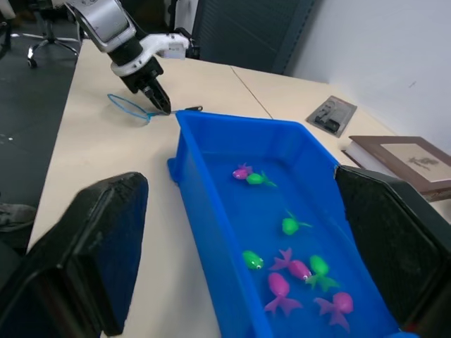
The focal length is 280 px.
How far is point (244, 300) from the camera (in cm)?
17.2
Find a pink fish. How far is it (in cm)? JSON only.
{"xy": [279, 286], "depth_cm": 24.5}
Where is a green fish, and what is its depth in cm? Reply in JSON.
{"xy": [252, 260], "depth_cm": 26.2}
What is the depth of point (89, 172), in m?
0.323
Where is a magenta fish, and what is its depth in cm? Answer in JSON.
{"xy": [243, 172], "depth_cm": 36.0}
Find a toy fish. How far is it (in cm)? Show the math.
Pixel: (318, 265)
Edges: (310, 262), (326, 290)
Span in the image = √((326 - 310)² + (290 - 262)²) = 32 px
Actual span ≈ 3.0 cm
Distance from the camera = focal length × actual span / span in the image = 280 × 3.0 / 32 = 26.2 cm
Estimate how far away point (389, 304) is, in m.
0.068
